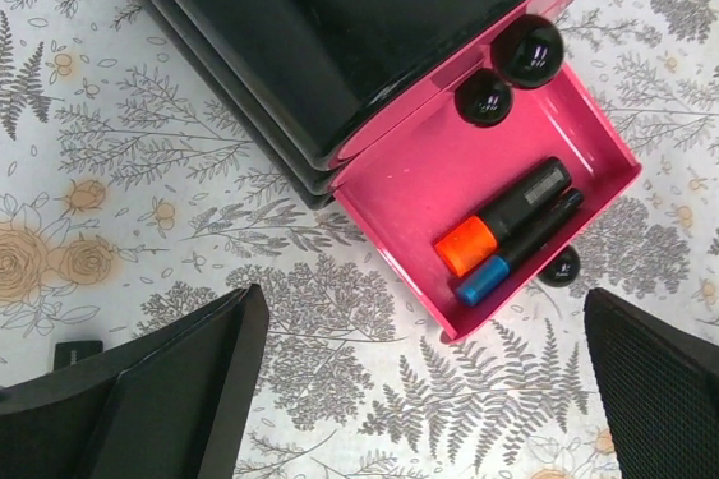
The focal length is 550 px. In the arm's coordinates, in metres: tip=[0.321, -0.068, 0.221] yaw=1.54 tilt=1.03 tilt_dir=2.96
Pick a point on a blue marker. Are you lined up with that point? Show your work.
Blue marker: at (530, 238)
Spot straight below the gripper: (349, 297)
Offset right in the picture ≈ 0.111 m
Offset up in the picture ≈ 0.036 m
Picture right, in the arm's axes = (cos(yaw), sin(yaw)) = (cos(1.54), sin(1.54)) = (0.031, 1.000)
Picture up, in the arm's axes = (-sin(yaw), cos(yaw)) = (-1.000, 0.031)
Move = offset right · picture right + offset up · picture up = 0.111 · (0.031, 1.000) + 0.036 · (-1.000, 0.031) = (-0.033, 0.112) m
Goal = tip + move = (0.321, -0.068) + (-0.033, 0.112) = (0.288, 0.044) m
Length of the move = √((-0.033)² + 0.112²) = 0.117 m
Lined up (within 0.02 m)? 0.117 ≥ 0.02, so no
